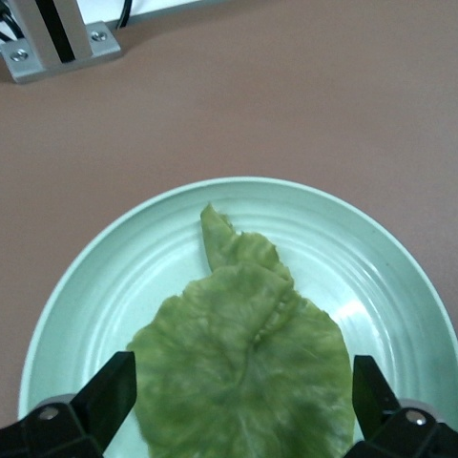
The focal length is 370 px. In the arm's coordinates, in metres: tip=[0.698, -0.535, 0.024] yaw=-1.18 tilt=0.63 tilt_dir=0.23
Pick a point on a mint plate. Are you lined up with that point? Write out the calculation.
Mint plate: pixel (389, 259)
Spot straight below the gripper: (243, 377)
Gap right in the picture ≈ 0.079 m
Gap up in the picture ≈ 0.061 m
Picture right, in the arm's axes = (cos(yaw), sin(yaw)) = (cos(-1.18), sin(-1.18)) = (0.381, -0.925)
Picture up, in the arm's axes = (-sin(yaw), cos(yaw)) = (0.925, 0.381)
Move = gap right * picture right + gap up * picture up = 0.079 * (0.381, -0.925) + 0.061 * (0.925, 0.381) = (0.087, -0.050) m
Target = tip + move = (0.698, -0.535) + (0.087, -0.050) = (0.785, -0.585) m
Distance to move = sqrt(0.087^2 + (-0.050)^2) = 0.100 m
Lined up (within 0.02 m)? 0.100 >= 0.02, so no
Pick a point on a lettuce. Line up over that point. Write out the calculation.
Lettuce: pixel (247, 363)
Spot straight below the gripper: (243, 377)
Gap right in the picture ≈ 0.002 m
Gap up in the picture ≈ 0.007 m
Picture right, in the arm's axes = (cos(yaw), sin(yaw)) = (cos(-1.18), sin(-1.18)) = (0.381, -0.925)
Picture up, in the arm's axes = (-sin(yaw), cos(yaw)) = (0.925, 0.381)
Move = gap right * picture right + gap up * picture up = 0.002 * (0.381, -0.925) + 0.007 * (0.925, 0.381) = (0.007, 0.001) m
Target = tip + move = (0.698, -0.535) + (0.007, 0.001) = (0.705, -0.534) m
Distance to move = sqrt(0.007^2 + 0.001^2) = 0.007 m
Lined up already (within 0.02 m)? 0.007 < 0.02, so yes
